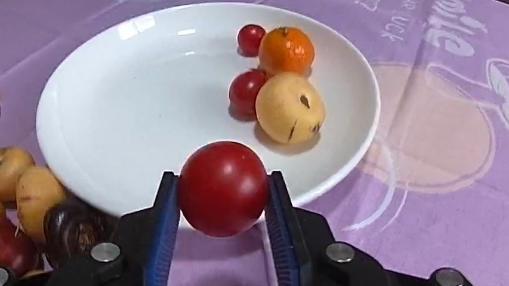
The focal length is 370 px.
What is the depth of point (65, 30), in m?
0.444
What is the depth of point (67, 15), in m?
0.481
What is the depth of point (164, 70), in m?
0.336
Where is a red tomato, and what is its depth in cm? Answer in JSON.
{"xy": [224, 197], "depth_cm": 10.9}
